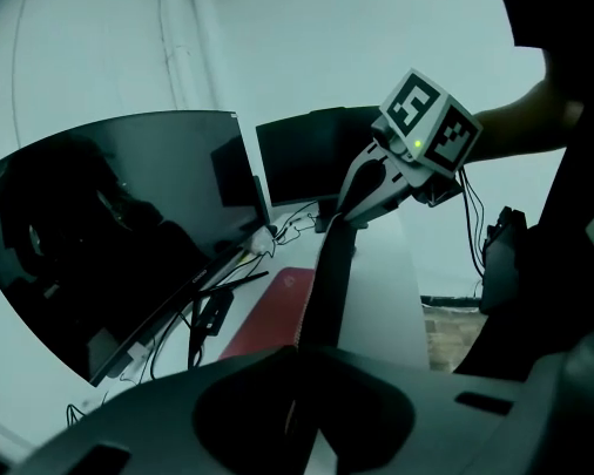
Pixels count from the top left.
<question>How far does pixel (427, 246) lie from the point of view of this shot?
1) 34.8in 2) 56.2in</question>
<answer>1)</answer>
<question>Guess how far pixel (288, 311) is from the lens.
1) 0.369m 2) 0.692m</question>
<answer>1)</answer>
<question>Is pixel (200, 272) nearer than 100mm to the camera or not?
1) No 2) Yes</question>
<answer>1)</answer>
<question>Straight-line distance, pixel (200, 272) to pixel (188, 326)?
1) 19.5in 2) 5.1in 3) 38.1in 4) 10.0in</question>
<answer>2)</answer>
